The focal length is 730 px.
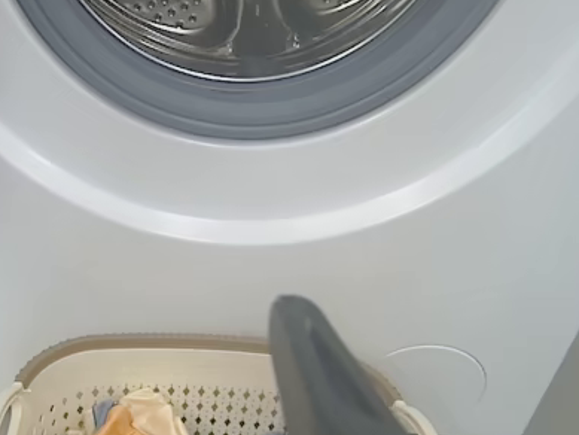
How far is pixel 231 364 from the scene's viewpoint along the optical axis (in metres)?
0.588

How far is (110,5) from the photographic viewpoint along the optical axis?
0.464 meters

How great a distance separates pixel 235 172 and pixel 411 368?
231mm

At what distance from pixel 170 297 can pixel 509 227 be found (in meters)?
0.251

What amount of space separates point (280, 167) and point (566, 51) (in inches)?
7.62

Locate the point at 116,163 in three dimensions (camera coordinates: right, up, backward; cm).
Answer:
(-12.3, 3.8, -51.5)

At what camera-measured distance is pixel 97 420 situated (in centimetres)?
56.4

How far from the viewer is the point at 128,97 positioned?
48.8cm

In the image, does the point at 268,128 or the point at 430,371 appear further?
the point at 430,371

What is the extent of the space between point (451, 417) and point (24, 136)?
43.3 cm

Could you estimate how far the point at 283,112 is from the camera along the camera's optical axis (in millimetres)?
508

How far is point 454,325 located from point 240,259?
179mm

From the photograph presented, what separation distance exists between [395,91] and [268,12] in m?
0.098

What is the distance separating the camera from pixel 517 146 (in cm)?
51.7

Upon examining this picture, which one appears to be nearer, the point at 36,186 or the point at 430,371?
the point at 36,186

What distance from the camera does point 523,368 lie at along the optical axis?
0.644 metres

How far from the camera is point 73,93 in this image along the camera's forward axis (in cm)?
48.1

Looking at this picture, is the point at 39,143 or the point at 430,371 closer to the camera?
the point at 39,143

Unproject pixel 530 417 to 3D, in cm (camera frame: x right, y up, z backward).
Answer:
(22.2, -18.9, -75.5)

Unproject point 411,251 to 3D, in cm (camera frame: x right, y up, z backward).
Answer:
(8.5, -2.4, -56.2)

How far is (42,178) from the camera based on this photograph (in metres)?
0.501
